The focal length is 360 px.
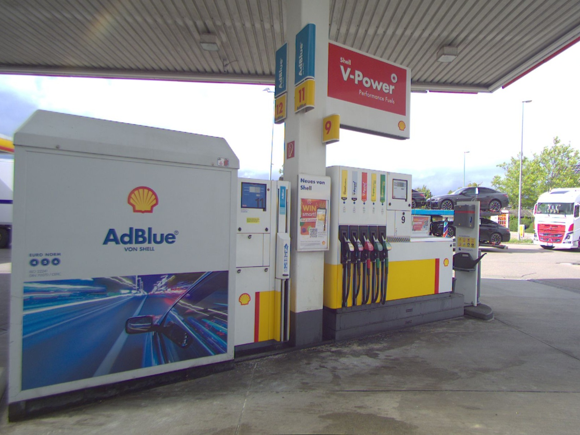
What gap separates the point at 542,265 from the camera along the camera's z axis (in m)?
12.8

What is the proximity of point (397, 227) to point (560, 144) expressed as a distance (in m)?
67.4

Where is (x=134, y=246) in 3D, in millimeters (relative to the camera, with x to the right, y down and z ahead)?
(-1356, 244, 3229)

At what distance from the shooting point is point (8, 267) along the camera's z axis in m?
2.78

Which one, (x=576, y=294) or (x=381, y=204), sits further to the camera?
(x=576, y=294)

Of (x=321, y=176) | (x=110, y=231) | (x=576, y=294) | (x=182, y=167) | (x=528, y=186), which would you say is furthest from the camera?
(x=528, y=186)

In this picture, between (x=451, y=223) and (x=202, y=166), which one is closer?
(x=202, y=166)

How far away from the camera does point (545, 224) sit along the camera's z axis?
2189 centimetres

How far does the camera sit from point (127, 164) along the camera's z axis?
10.5 feet

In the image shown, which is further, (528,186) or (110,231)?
(528,186)

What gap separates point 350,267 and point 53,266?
3094 mm

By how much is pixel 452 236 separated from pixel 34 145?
5.95 meters

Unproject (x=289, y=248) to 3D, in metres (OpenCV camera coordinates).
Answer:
(-0.01, 0.37, 4.33)

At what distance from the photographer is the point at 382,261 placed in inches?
182

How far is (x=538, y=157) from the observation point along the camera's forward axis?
56.5m

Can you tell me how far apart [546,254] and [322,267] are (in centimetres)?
1843

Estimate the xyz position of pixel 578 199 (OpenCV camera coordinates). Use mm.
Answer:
(17819, -1077, 20839)

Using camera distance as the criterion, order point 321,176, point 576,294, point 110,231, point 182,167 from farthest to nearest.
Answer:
point 576,294
point 321,176
point 182,167
point 110,231

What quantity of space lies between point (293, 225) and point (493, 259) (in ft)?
45.1

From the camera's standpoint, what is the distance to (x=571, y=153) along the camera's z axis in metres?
52.9

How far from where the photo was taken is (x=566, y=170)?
52.6 metres

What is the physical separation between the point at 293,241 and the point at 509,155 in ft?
252

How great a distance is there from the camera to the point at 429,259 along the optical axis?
5267mm
